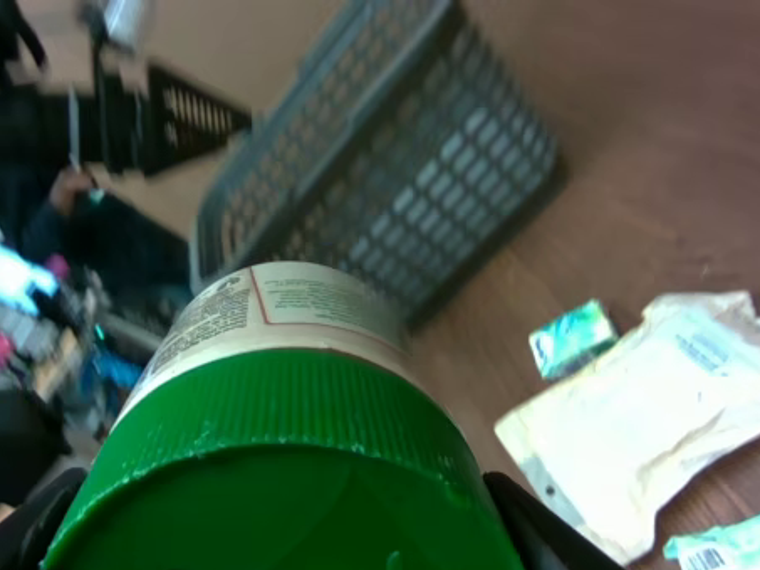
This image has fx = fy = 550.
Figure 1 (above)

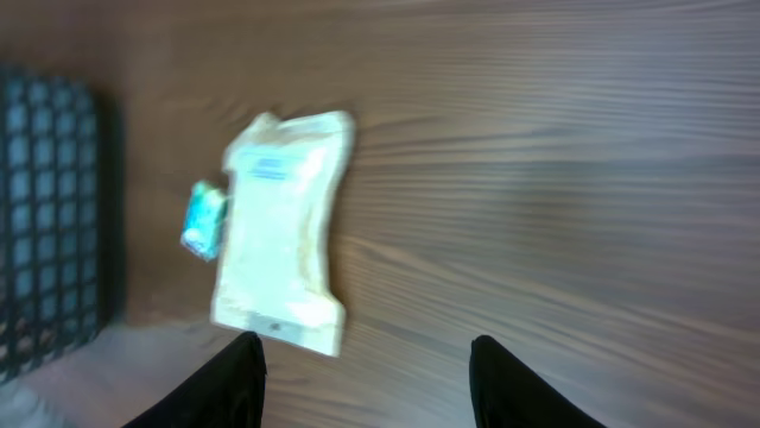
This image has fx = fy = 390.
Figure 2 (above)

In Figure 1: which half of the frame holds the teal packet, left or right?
right
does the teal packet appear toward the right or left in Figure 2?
left
